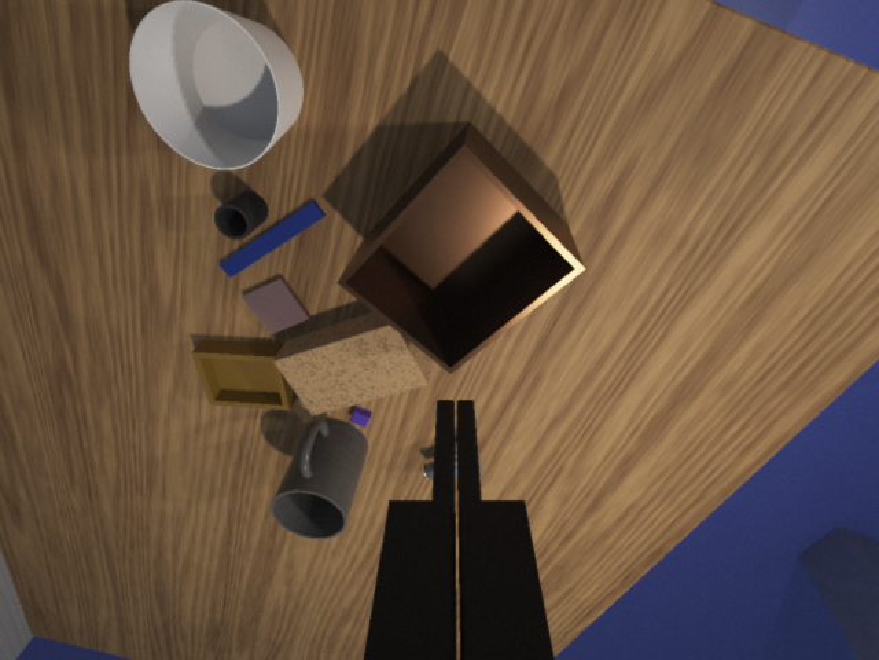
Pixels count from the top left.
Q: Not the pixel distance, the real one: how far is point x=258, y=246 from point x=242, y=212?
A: 2.2 inches
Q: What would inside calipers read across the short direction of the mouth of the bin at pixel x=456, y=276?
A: 4.4 inches
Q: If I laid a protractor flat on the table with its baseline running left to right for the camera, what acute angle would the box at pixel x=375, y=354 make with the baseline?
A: 23 degrees
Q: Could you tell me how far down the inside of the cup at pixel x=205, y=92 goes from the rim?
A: 2.4 inches
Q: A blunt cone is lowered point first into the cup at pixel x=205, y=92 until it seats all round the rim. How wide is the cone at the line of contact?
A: 3.8 inches
